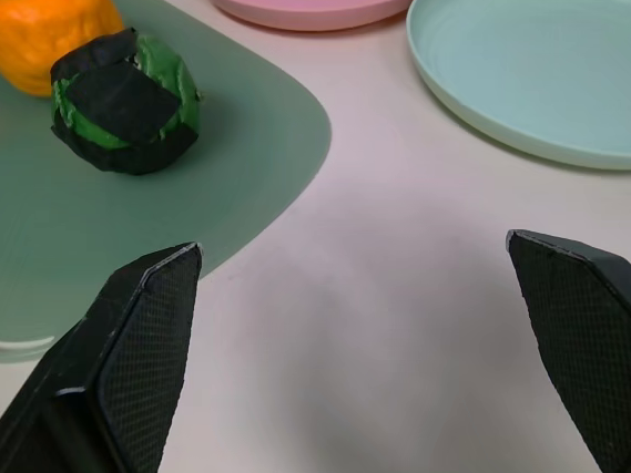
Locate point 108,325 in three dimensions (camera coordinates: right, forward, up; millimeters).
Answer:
(-30, 63, -13)

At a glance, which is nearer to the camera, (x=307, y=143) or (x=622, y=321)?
(x=622, y=321)

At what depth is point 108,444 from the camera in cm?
6.0

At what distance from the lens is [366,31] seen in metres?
0.289

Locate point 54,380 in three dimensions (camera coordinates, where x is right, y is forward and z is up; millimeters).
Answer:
(-34, 56, -19)

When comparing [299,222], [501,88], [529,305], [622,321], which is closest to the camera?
[622,321]

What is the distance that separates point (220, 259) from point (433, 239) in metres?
0.091

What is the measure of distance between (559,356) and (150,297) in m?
0.075

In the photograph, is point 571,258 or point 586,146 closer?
point 571,258

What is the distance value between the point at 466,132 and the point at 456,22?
3.83 inches

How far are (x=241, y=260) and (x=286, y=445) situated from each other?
0.075 m

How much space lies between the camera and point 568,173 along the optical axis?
8.33 inches

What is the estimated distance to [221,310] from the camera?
0.559ft

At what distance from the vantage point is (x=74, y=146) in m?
0.181

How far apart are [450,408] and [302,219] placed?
3.81 inches

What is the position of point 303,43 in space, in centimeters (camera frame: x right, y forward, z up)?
(-0.8, 28.4, 12.7)

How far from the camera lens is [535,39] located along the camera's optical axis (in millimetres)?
272

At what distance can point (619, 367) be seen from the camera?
0.067 meters

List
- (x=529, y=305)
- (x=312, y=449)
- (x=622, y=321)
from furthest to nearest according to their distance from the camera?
(x=312, y=449) > (x=529, y=305) > (x=622, y=321)

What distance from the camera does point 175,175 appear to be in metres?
0.212

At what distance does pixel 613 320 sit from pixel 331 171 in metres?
0.158

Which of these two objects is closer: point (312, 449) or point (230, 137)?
point (312, 449)

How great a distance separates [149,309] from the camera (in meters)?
0.070
